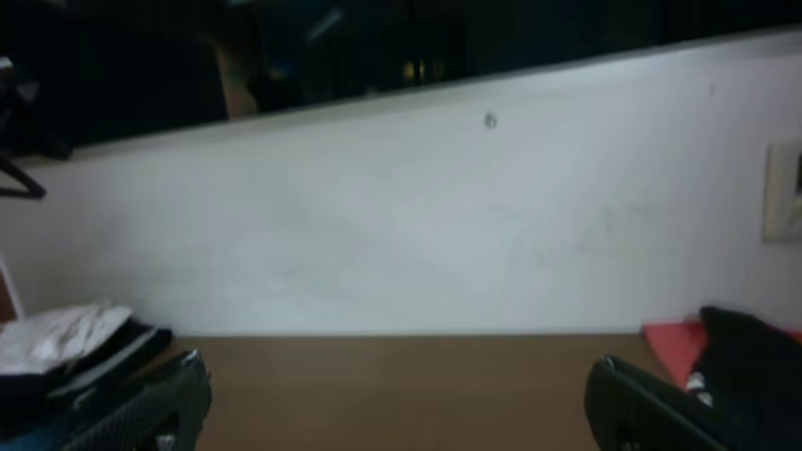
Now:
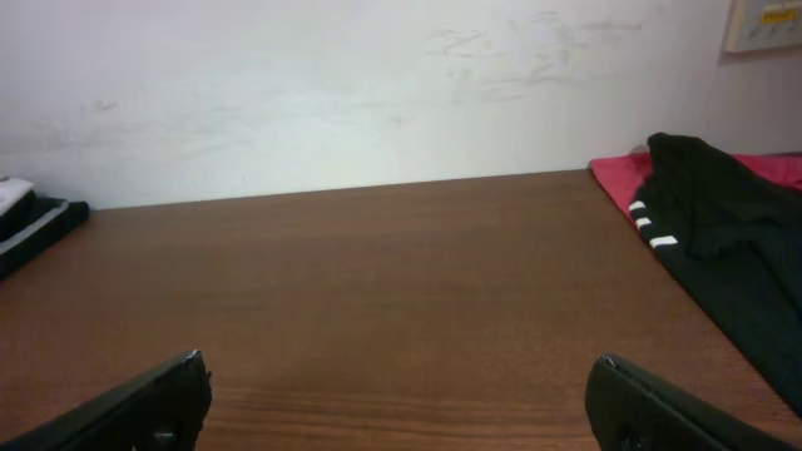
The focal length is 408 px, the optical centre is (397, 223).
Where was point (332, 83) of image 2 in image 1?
[397, 242]
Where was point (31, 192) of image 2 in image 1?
[129, 320]
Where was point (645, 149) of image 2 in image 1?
[698, 319]
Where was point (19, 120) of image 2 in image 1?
[134, 257]
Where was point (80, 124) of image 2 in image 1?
[180, 262]
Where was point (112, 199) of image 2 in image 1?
[193, 327]
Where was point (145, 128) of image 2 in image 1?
[232, 269]
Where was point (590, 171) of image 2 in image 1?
[643, 336]
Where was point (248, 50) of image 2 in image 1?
[329, 213]
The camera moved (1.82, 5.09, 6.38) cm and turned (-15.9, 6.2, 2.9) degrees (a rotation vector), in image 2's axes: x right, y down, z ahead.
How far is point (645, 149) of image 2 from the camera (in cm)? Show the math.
Same point in image 1: (698, 319)
Lens distortion: small
With the camera's turn undone = (698, 319) rotated by (15.9, -6.2, -2.9) degrees = (631, 189)
Disparity in y = 189 - 149 = 40 px
Pixels from centre = 189 - 223 = -34 px
Depth = (focal length · move down - pixels from centre · move ahead) / disparity = (408 · 5.09 - (-34) · 6.38) / 40 = (2076.72 - (-216.92)) / 40 = 2293.64 / 40 = 57.3 cm
